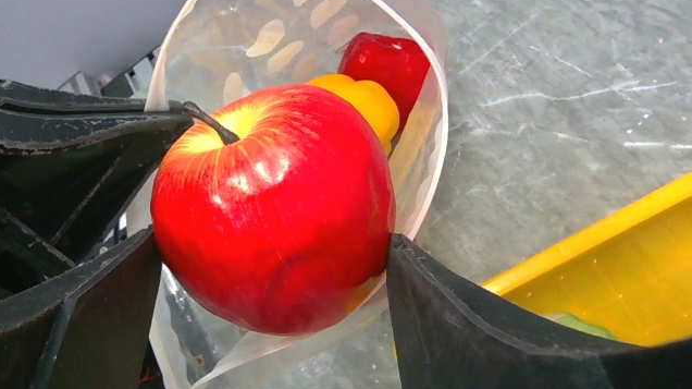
Prompt: Which one is farther, camera-wise: the yellow plastic tray or the red apple at 274,197? Reply in plain English.
Response: Checking the yellow plastic tray against the red apple at 274,197, the farther from the camera turns out to be the yellow plastic tray.

Prompt: Is the red apple at 274,197 small enough across to fit a 30 mm opening?
Response: No.

